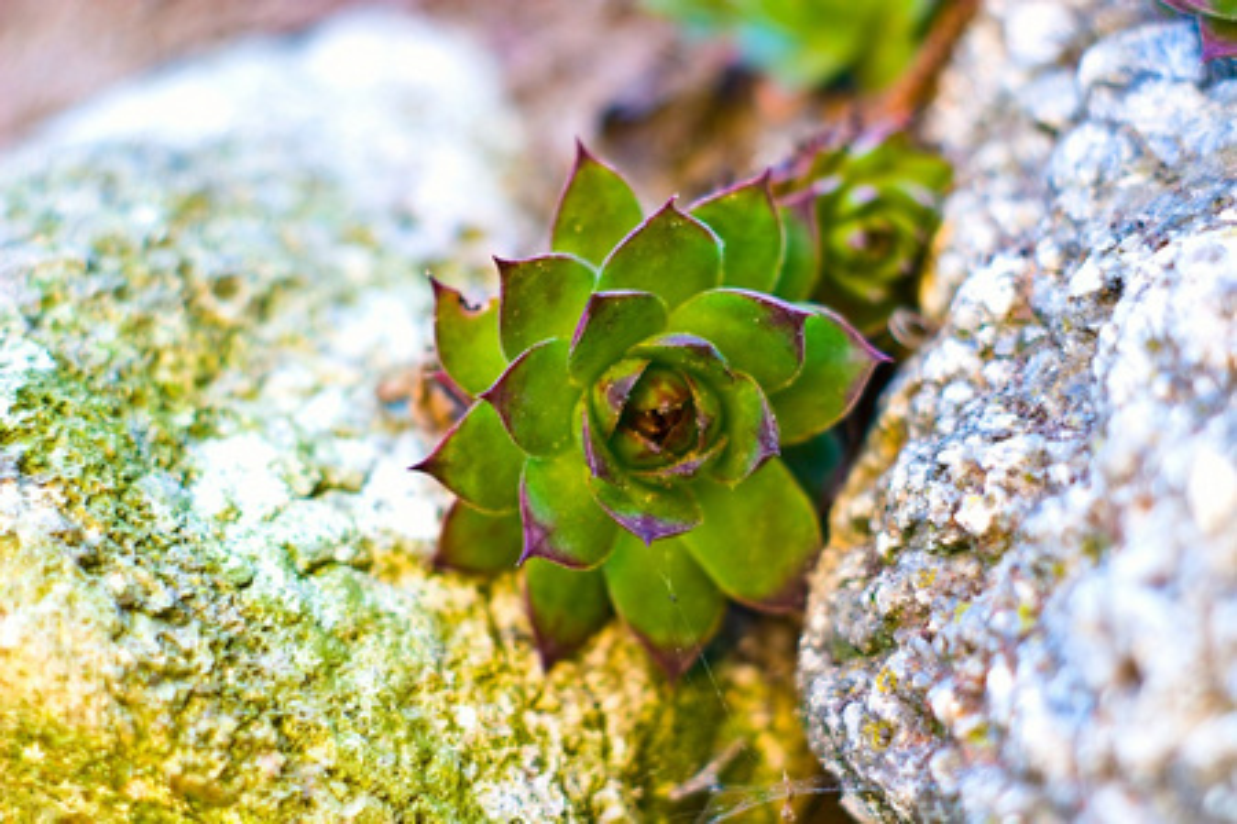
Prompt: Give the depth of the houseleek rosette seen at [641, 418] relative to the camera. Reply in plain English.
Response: The houseleek rosette seen at [641, 418] lies at roughly 20.3 cm from the camera.

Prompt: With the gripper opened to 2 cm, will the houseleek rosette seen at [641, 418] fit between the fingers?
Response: no

